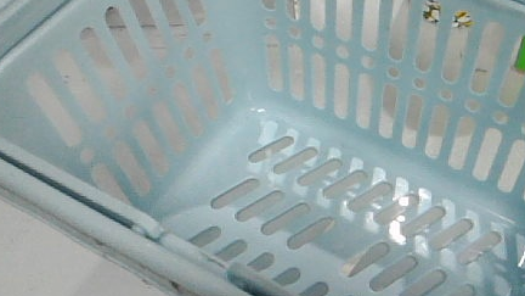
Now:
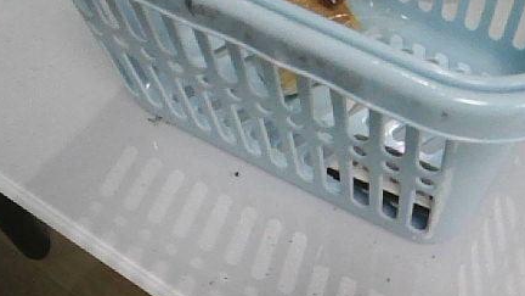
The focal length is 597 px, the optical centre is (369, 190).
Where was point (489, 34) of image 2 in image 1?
[498, 186]
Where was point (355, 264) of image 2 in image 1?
out of view
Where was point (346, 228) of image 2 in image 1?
out of view
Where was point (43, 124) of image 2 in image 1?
[33, 288]
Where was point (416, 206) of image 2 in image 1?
out of view
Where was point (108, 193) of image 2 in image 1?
out of view
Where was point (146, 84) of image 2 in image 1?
hidden
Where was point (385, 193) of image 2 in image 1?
out of view
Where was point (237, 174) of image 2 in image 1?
out of view
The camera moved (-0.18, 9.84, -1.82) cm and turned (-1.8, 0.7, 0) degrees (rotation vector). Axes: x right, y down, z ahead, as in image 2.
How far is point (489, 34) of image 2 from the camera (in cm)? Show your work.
Same point in image 1: (498, 186)
Lens distortion: small
Without the rotation = (498, 186) rotated by (1.8, -0.7, 0) degrees = (490, 167)
Parallax in y = 167 − 34 = 133 px
Pixels from centre = 167 − 190 = -23 px
Depth = (focal length × move down − pixels from centre × move ahead) / parallax = (597 × 9.84 − (-23) × (-1.82)) / 133 = (5874.48 − 41.86) / 133 = 5832.62 / 133 = 43.9 cm
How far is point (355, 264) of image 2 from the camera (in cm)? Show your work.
Same point in image 1: out of view, so can't triangulate
Depth by eye ≈ 37.7 cm
